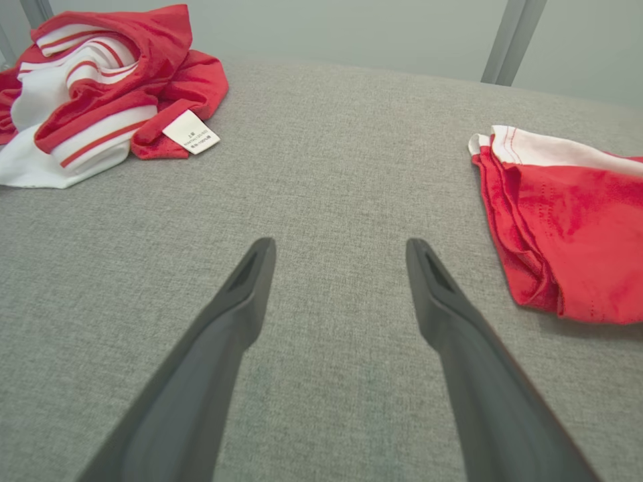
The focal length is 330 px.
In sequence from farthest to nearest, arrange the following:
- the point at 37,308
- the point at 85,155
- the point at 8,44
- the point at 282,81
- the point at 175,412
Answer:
the point at 8,44
the point at 282,81
the point at 85,155
the point at 37,308
the point at 175,412

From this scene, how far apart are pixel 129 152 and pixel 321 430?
215 millimetres

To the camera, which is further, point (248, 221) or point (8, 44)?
point (8, 44)

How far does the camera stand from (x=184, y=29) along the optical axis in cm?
27.7

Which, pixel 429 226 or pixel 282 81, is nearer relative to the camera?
pixel 429 226

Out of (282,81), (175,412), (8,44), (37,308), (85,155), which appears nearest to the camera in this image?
(175,412)

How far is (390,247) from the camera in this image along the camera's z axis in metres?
0.179

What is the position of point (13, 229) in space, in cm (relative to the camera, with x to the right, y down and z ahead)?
(-17.2, -0.6, 18.3)

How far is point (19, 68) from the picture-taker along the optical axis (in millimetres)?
255

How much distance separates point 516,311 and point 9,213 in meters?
0.284

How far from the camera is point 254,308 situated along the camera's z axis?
8.6 centimetres

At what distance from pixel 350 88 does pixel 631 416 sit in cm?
30.7

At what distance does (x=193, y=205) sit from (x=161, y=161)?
0.174 ft

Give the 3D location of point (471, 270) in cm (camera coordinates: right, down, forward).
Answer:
(7.9, 1.6, 17.1)

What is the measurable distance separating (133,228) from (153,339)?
6.9cm

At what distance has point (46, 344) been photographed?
14.4 cm

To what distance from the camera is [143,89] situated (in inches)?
9.06

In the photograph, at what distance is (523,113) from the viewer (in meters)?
0.291

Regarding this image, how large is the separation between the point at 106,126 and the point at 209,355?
7.94 inches

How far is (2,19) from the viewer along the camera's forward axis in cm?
59.0

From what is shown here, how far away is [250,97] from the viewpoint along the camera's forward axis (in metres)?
0.292

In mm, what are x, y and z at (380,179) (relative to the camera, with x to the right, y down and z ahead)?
(39, -40, 216)

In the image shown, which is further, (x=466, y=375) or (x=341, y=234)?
(x=341, y=234)
